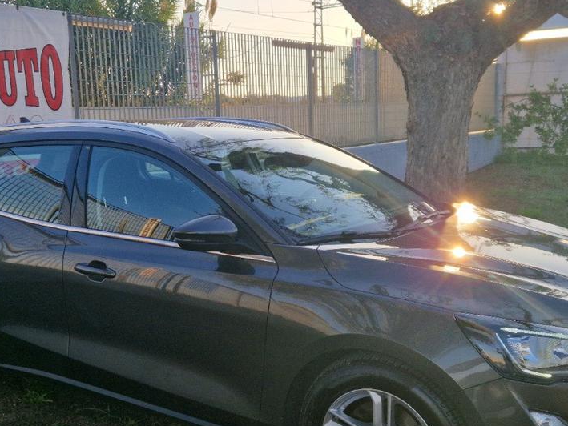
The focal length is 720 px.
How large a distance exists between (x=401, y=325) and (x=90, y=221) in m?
1.68

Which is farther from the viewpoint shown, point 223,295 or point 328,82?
point 328,82

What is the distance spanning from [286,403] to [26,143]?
207cm

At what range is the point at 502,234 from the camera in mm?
3612

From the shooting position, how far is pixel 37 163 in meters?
3.85

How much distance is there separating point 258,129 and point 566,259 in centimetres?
185

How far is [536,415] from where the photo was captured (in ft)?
8.08

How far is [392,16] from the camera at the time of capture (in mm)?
7606

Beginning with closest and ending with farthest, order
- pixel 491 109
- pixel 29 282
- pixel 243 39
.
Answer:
pixel 29 282 → pixel 243 39 → pixel 491 109

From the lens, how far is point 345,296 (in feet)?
9.18

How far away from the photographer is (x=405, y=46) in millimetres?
7692

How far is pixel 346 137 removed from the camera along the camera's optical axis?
13033 millimetres

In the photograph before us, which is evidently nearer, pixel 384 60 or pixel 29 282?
pixel 29 282

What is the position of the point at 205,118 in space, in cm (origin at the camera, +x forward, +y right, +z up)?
(448, -48, 59)

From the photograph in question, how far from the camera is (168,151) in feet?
11.2

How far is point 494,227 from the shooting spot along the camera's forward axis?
3757mm

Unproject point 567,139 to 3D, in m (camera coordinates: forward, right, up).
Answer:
(8.47, 3.32, 0.86)

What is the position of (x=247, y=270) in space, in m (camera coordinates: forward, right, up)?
(3.03, -0.15, -0.24)

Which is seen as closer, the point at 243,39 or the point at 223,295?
the point at 223,295

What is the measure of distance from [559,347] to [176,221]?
5.59ft

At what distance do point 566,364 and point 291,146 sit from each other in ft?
6.43

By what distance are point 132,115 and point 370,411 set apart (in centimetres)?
643

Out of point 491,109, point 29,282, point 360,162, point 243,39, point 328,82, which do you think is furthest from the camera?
point 491,109
